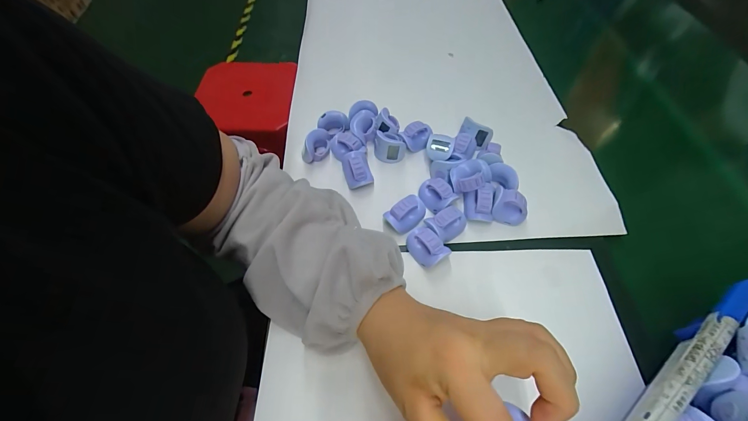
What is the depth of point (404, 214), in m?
0.316
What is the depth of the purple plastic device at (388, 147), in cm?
38.4
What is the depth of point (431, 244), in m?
0.296
